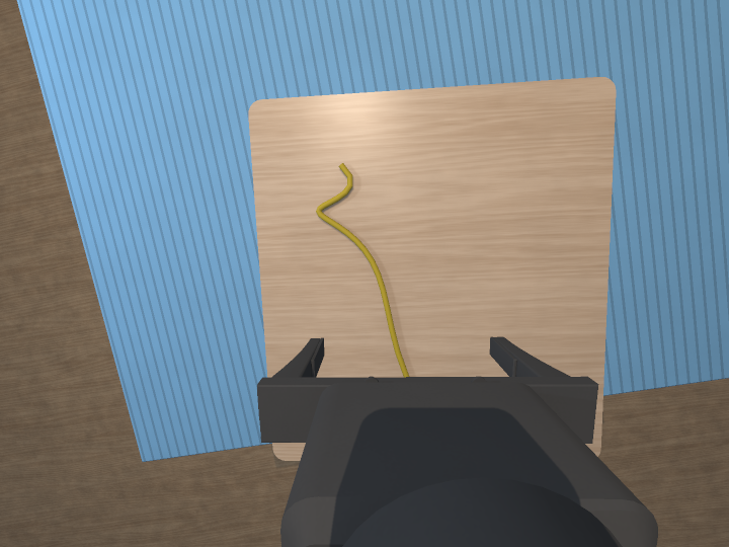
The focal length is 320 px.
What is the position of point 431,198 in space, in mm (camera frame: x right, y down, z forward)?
(75, -84, 354)

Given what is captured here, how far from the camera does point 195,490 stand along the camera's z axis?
53.44 inches

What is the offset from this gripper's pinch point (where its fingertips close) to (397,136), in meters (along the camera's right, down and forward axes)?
(0.015, -0.188, 0.190)

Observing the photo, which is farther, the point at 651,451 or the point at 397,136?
the point at 651,451

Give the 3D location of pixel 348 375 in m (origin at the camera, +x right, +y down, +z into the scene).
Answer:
(-0.019, 0.123, 0.382)

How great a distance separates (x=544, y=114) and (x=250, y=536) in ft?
5.885

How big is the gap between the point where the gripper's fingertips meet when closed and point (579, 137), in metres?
0.330

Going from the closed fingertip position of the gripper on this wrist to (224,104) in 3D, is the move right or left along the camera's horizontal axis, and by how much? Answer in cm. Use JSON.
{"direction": "left", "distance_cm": 17.9}

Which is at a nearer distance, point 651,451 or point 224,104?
point 224,104

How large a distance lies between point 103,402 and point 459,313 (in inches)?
64.18

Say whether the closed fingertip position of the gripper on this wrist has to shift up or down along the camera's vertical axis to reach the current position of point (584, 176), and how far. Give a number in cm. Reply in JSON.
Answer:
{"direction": "up", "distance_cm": 14.1}

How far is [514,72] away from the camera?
33.6 cm

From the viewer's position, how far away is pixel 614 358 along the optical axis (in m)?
0.362

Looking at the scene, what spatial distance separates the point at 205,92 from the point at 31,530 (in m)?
2.174

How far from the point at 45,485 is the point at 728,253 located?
2.297 metres

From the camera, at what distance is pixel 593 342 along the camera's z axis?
0.361m

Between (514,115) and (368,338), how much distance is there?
0.295m

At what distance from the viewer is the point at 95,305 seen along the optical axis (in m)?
1.293

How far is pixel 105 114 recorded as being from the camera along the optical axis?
36.5cm

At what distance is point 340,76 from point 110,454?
177.4 centimetres

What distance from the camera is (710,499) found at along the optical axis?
1.234 metres

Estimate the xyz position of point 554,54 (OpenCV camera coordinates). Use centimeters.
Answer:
(19.9, -23.0, 33.2)

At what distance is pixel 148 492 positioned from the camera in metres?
1.371

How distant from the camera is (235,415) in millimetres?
396

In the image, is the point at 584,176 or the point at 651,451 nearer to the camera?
the point at 584,176
